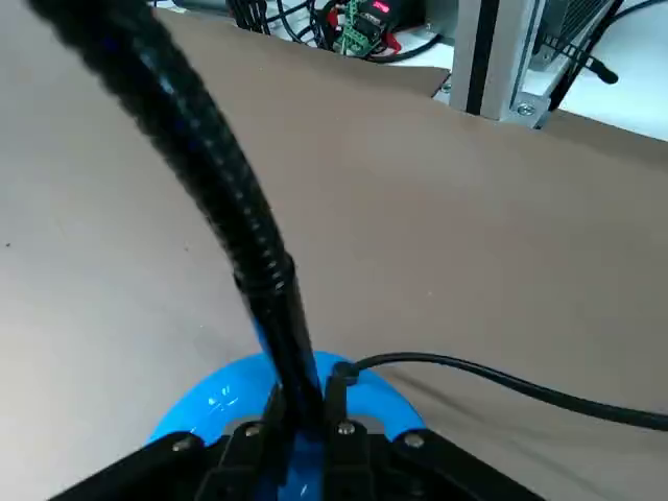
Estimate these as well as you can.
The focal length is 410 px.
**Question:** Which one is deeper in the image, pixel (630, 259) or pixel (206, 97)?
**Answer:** Pixel (630, 259), by depth.

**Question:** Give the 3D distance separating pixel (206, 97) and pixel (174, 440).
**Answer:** Best guess: 8.9 centimetres.

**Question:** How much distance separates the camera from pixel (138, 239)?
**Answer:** 27.3 centimetres or so.

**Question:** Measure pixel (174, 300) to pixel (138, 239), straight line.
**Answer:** Best guess: 6.2 centimetres.

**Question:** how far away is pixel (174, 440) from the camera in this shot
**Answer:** The camera is 10.3 centimetres from pixel (174, 440).

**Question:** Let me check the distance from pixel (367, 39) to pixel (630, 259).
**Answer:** Roughly 28.2 centimetres.

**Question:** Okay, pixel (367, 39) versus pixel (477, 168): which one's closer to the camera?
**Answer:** Pixel (477, 168) is in front.

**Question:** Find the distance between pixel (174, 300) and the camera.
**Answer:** The camera is 24.1 centimetres from pixel (174, 300).

